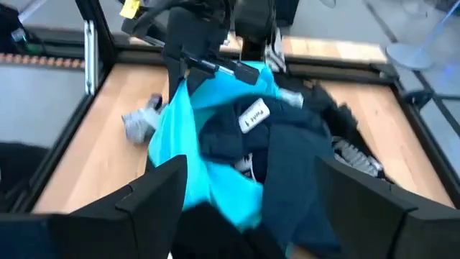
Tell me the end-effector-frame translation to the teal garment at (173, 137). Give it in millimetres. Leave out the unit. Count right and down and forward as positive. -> [-86, 66, 196]
